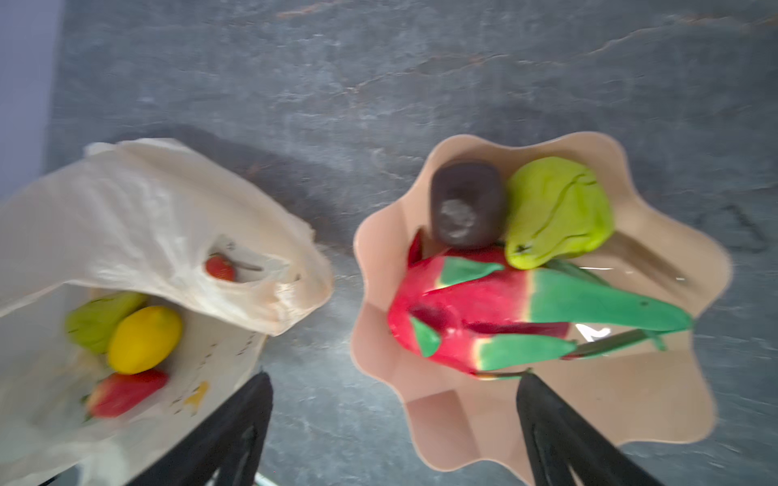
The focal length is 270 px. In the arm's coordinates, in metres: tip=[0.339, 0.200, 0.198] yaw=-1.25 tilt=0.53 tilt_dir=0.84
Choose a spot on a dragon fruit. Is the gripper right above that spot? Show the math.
Dragon fruit: at (463, 311)
Spot straight below the gripper: (427, 314)
Error right in the picture ≈ 0.022 m
Error up in the picture ≈ 0.003 m
Picture right, in the arm's axes = (cos(yaw), sin(yaw)) = (cos(-1.25), sin(-1.25)) = (0.315, -0.949)
Picture up, in the arm's axes = (-sin(yaw), cos(yaw)) = (0.949, 0.315)
Move = error right · picture right + error up · picture up = 0.022 · (0.315, -0.949) + 0.003 · (0.949, 0.315) = (0.010, -0.020) m
Target = tip + move = (0.339, 0.200) + (0.010, -0.020) = (0.349, 0.180) m
Length of the move = √(0.010² + (-0.020)²) = 0.022 m
Lined up (within 0.02 m)? 0.022 ≥ 0.02, so no
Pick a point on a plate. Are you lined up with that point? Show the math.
Plate: at (610, 412)
Spot straight below the gripper: (427, 314)
Error right in the picture ≈ 0.127 m
Error up in the picture ≈ -0.076 m
Picture right, in the arm's axes = (cos(yaw), sin(yaw)) = (cos(-1.25), sin(-1.25)) = (0.315, -0.949)
Picture up, in the arm's axes = (-sin(yaw), cos(yaw)) = (0.949, 0.315)
Move = error right · picture right + error up · picture up = 0.127 · (0.315, -0.949) + (-0.076) · (0.949, 0.315) = (-0.032, -0.144) m
Target = tip + move = (0.339, 0.200) + (-0.032, -0.144) = (0.307, 0.056) m
Length of the move = √((-0.032)² + (-0.144)²) = 0.148 m
Lined up (within 0.02 m)? 0.148 ≥ 0.02, so no
